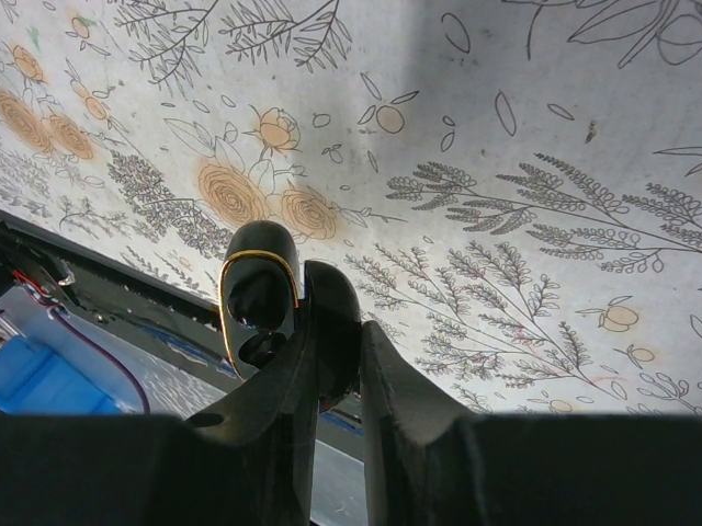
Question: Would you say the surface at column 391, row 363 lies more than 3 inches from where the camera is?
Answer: Yes

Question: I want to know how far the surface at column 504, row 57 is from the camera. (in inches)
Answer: 4.6 inches

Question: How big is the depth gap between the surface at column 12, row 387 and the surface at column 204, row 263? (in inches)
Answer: 19.1 inches

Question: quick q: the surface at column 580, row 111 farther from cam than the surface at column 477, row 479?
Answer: Yes

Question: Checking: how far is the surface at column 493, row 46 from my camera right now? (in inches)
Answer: 4.6 inches

